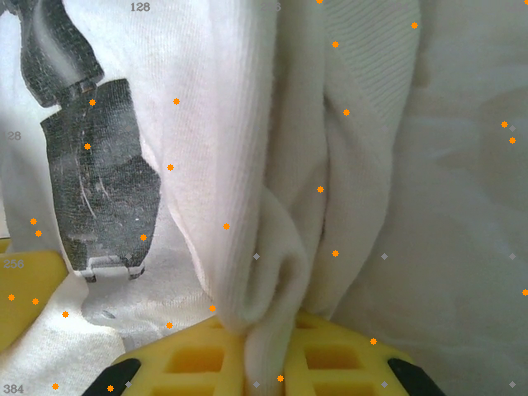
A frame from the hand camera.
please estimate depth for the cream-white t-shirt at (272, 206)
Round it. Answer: about 0.07 m
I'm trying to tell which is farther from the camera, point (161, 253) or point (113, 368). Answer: point (161, 253)
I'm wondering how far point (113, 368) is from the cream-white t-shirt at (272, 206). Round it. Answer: about 0.04 m
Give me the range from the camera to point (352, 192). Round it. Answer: about 0.08 m
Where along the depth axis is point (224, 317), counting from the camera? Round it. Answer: about 0.07 m
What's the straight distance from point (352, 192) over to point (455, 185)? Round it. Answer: about 0.02 m
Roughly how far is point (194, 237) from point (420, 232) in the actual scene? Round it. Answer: about 0.05 m
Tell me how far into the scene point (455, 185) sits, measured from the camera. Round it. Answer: about 0.07 m
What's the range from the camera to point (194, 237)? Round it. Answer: about 0.08 m
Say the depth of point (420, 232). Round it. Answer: about 0.08 m
